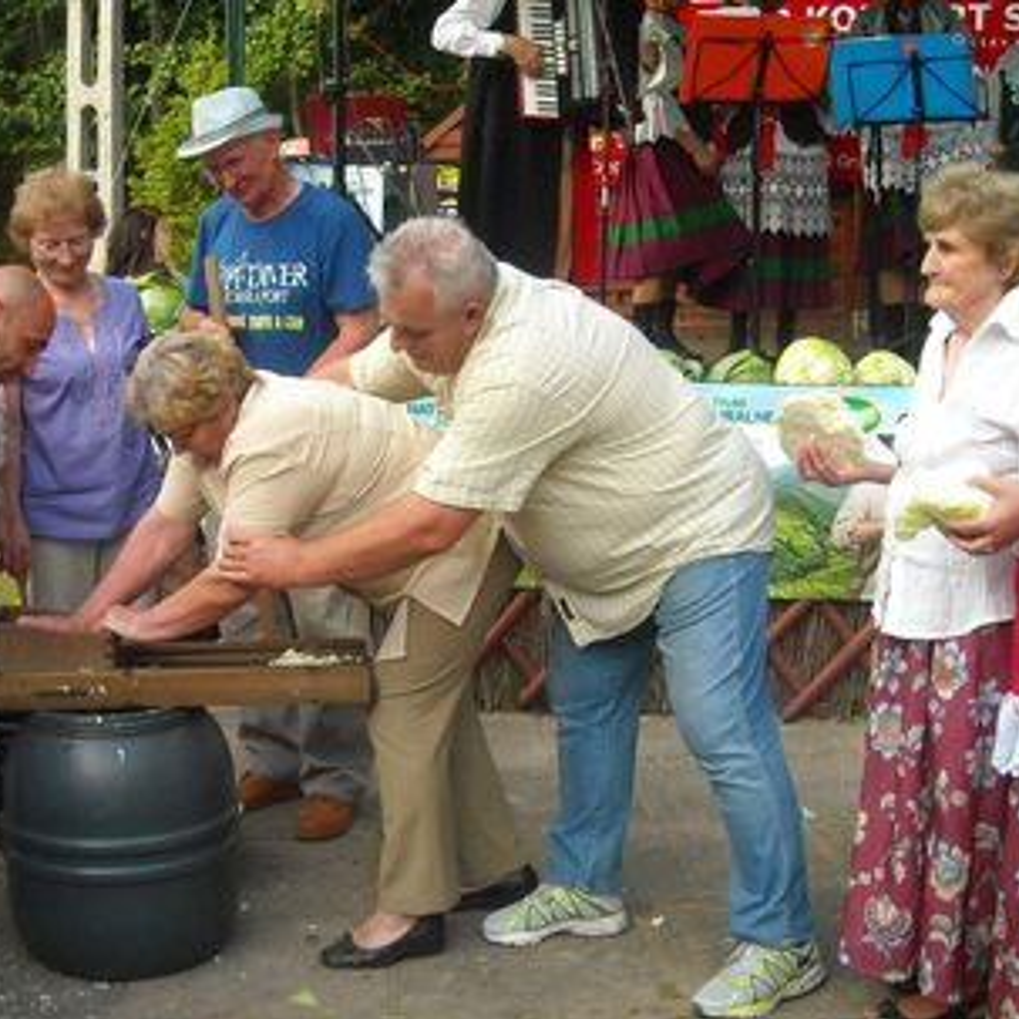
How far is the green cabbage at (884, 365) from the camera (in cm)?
596.9
